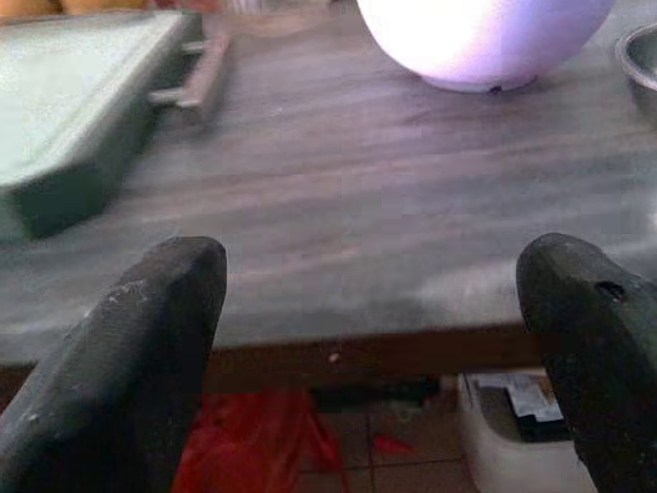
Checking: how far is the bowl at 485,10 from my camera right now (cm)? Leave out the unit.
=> 20
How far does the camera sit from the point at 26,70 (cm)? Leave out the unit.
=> 30
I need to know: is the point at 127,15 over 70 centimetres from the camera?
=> No.
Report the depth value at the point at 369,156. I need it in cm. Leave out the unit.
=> 21
